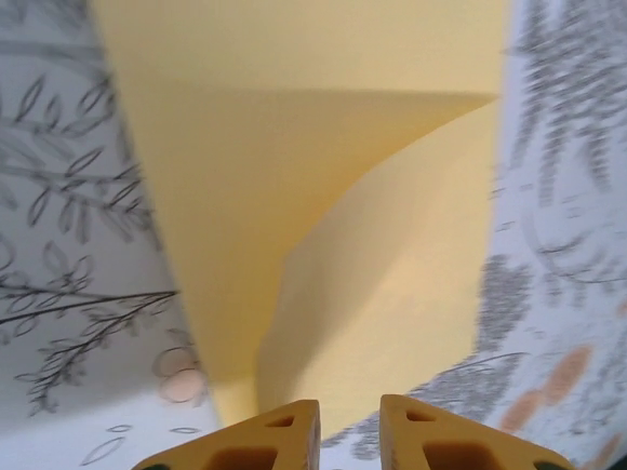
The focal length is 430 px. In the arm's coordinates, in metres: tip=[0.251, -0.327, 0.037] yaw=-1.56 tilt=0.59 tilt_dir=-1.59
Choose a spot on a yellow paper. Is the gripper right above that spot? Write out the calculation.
Yellow paper: at (263, 105)
Where the gripper would land: (290, 350)
Error right in the image ≈ -0.001 m
Error up in the image ≈ 0.064 m
Image right, in the arm's axes = (cos(yaw), sin(yaw)) = (cos(-1.56), sin(-1.56)) = (0.011, -1.000)
Image up, in the arm's axes = (-sin(yaw), cos(yaw)) = (1.000, 0.011)
Move = error right × image right + error up × image up = -0.001 × (0.011, -1.000) + 0.064 × (1.000, 0.011) = (0.064, 0.002) m
Goal = tip + move = (0.251, -0.327) + (0.064, 0.002) = (0.315, -0.325) m
Length of the move = √(0.064² + 0.002²) = 0.064 m
Lined up (within 0.02 m)? 0.064 ≥ 0.02, so no
